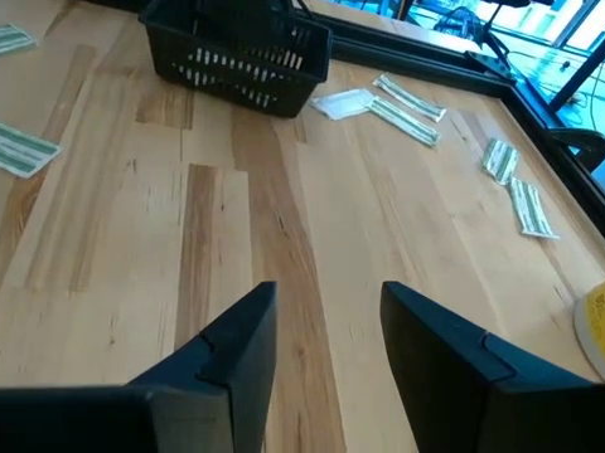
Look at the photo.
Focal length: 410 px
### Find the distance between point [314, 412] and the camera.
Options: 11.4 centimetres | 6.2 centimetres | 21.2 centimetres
21.2 centimetres

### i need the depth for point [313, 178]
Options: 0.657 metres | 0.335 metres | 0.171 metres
0.335 metres

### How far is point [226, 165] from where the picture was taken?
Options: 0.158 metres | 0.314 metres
0.314 metres

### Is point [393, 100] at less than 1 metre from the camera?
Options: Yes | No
Yes

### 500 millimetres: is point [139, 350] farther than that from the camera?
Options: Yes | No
No

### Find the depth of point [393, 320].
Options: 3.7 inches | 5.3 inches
3.7 inches

